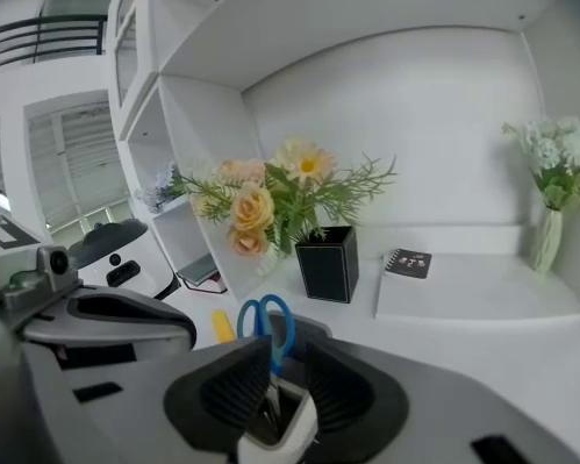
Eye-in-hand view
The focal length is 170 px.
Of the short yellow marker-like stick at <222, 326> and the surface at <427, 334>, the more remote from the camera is the surface at <427, 334>.
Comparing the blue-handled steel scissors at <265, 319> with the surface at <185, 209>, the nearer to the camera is the blue-handled steel scissors at <265, 319>.
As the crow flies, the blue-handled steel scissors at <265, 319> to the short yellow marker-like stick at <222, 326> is 0.047 m.
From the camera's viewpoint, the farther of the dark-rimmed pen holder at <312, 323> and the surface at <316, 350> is the dark-rimmed pen holder at <312, 323>.
